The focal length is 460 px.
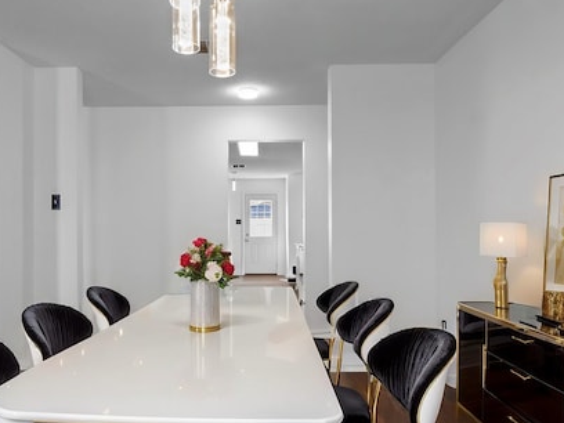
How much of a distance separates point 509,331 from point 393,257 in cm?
187

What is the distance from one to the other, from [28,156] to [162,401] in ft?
11.9

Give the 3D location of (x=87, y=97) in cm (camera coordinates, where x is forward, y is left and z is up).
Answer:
(513, 222, 130)

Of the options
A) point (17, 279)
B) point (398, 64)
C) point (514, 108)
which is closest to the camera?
point (514, 108)

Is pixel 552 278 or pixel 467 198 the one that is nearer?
pixel 552 278

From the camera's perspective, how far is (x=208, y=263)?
6.74 ft

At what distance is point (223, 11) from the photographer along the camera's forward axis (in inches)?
81.3

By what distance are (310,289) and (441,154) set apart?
2400mm

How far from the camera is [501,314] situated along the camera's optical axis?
274 centimetres

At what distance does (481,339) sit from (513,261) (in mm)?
648

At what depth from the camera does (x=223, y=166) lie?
565cm

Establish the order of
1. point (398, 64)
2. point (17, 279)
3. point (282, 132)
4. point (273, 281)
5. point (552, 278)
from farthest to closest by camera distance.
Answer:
point (273, 281) → point (282, 132) → point (398, 64) → point (17, 279) → point (552, 278)

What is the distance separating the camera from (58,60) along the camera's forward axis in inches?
160

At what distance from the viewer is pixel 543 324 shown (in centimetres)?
243

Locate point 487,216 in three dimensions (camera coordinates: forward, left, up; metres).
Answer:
(3.52, -1.50, -0.04)

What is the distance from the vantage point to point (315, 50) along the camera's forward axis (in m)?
4.01

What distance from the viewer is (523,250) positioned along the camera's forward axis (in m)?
2.88

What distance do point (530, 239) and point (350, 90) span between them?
2156 millimetres

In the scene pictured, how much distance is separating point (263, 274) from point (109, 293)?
1020cm

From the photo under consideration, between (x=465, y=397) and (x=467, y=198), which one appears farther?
(x=467, y=198)

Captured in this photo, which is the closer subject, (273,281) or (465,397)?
(465,397)

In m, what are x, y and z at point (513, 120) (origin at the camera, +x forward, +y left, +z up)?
(3.21, -1.53, 0.60)

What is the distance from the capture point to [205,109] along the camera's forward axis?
5631 mm
